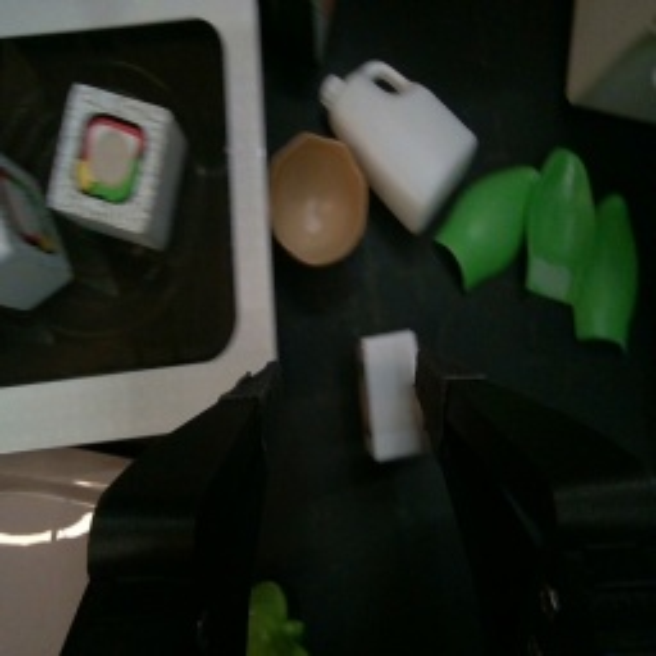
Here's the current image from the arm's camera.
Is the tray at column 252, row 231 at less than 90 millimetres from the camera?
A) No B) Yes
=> A
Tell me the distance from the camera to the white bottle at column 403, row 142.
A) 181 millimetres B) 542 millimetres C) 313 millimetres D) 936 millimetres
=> A
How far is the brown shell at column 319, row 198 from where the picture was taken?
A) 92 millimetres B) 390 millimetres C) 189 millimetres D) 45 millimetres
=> C
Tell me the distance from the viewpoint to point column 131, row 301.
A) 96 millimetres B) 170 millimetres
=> B
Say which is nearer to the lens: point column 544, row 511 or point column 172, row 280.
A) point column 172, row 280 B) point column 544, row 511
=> B
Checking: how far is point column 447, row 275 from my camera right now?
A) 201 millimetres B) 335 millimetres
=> A
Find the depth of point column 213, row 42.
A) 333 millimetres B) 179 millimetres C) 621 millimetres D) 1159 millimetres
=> B
